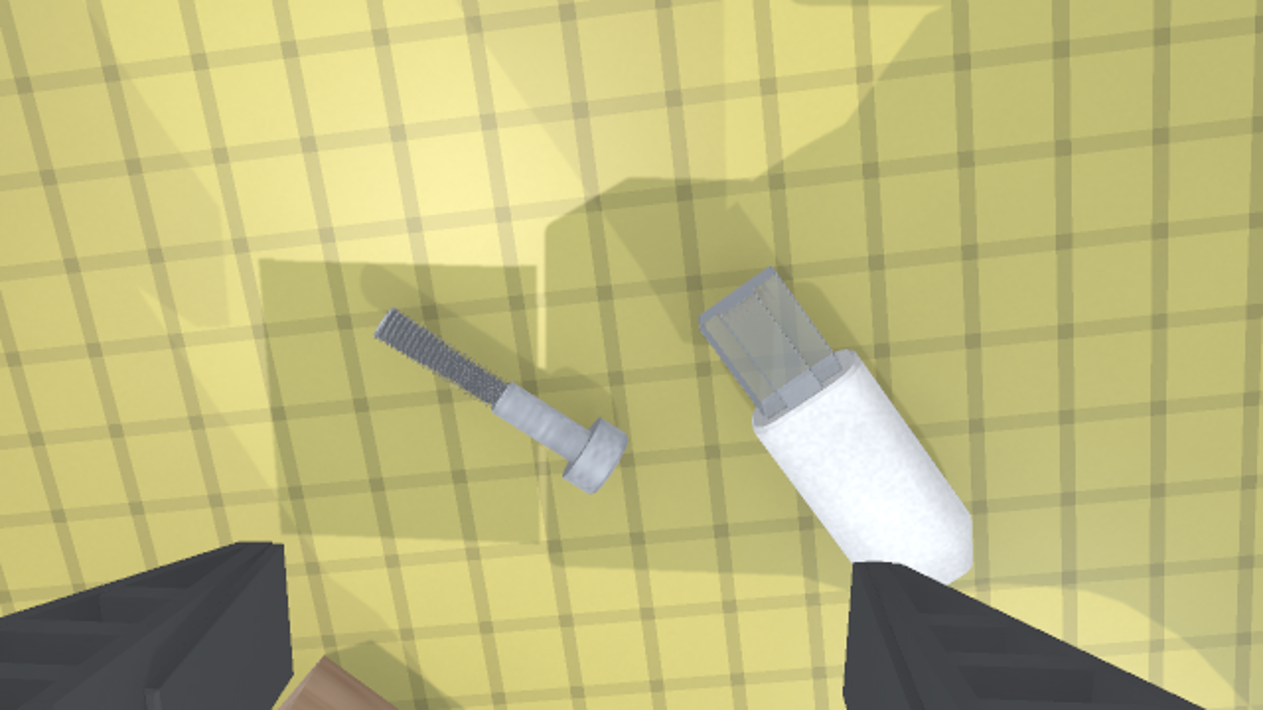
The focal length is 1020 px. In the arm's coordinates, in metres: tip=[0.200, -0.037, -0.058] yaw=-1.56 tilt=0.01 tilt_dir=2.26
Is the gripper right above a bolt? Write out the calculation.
Bolt: pixel (514, 405)
Going straight down, the gripper lands at: (593, 491)
Gap right in the image ≈ -0.010 m
Gap up in the image ≈ 0.015 m
Image right, in the arm's axes = (cos(yaw), sin(yaw)) = (cos(-1.56), sin(-1.56)) = (0.011, -1.000)
Image up, in the arm's axes = (-sin(yaw), cos(yaw)) = (1.000, 0.011)
Move = gap right · image right + gap up · image up = -0.010 · (0.011, -1.000) + 0.015 · (1.000, 0.011) = (0.015, 0.010) m
Target = tip + move = (0.200, -0.037) + (0.015, 0.010) = (0.215, -0.027) m
Length of the move = √(0.015² + 0.010²) = 0.018 m
Lined up (within 0.02 m)? 0.018 < 0.02, so yes
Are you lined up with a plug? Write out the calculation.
Plug: pixel (839, 434)
Going straight down, the gripper lands at: (593, 491)
Gap right in the image ≈ 0.031 m
Gap up in the image ≈ 0.014 m
Image right, in the arm's axes = (cos(yaw), sin(yaw)) = (cos(-1.56), sin(-1.56)) = (0.011, -1.000)
Image up, in the arm's axes = (-sin(yaw), cos(yaw)) = (1.000, 0.011)
Move = gap right · image right + gap up · image up = 0.031 · (0.011, -1.000) + 0.014 · (1.000, 0.011) = (0.014, -0.031) m
Target = tip + move = (0.200, -0.037) + (0.014, -0.031) = (0.214, -0.068) m
Length of the move = √(0.014² + (-0.031)²) = 0.034 m
Lined up (within 0.02 m)? 0.034 ≥ 0.02, so no
